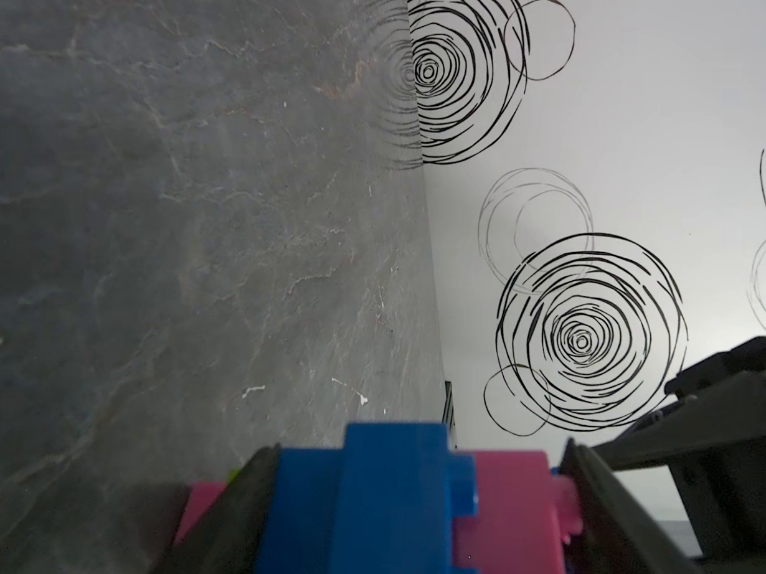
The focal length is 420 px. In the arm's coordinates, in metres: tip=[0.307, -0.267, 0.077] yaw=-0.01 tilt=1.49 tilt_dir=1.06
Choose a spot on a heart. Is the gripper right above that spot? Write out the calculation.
Heart: at (375, 528)
Where the gripper would land: (141, 471)
Error right in the image ≈ -0.031 m (as if seen from straight overhead; perspective puts the point's pixel right of the landing spot)
Error up in the image ≈ -0.012 m
Image right, in the arm's axes = (cos(yaw), sin(yaw)) = (cos(-0.01), sin(-0.01)) = (1.000, -0.010)
Image up, in the arm's axes = (-sin(yaw), cos(yaw)) = (0.010, 1.000)
Move = error right · image right + error up · image up = -0.031 · (1.000, -0.010) + (-0.012) · (0.010, 1.000) = (-0.031, -0.012) m
New position = tip + move = (0.307, -0.267) + (-0.031, -0.012) = (0.276, -0.279) m
Length of the move = √((-0.031)² + (-0.012)²) = 0.033 m
Lined up (within 0.02 m)? 0.033 ≥ 0.02, so no
